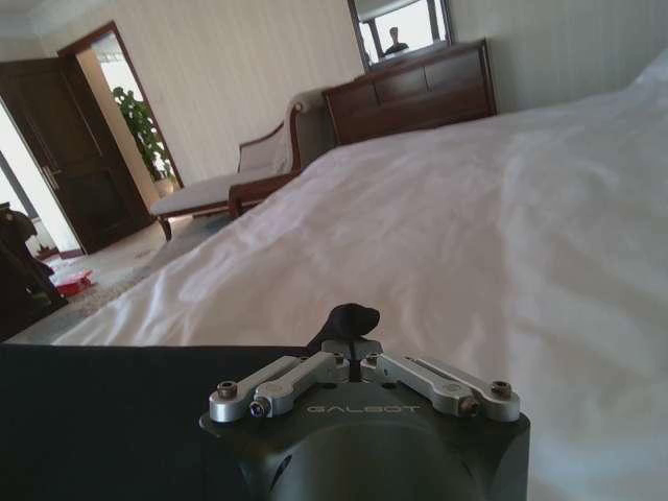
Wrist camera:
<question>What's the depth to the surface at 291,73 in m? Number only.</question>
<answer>3.54</answer>
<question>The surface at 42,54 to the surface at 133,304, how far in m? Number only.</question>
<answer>5.09</answer>
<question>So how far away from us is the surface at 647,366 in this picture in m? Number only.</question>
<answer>0.27</answer>
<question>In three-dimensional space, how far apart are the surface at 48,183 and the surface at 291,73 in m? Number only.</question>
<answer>2.76</answer>
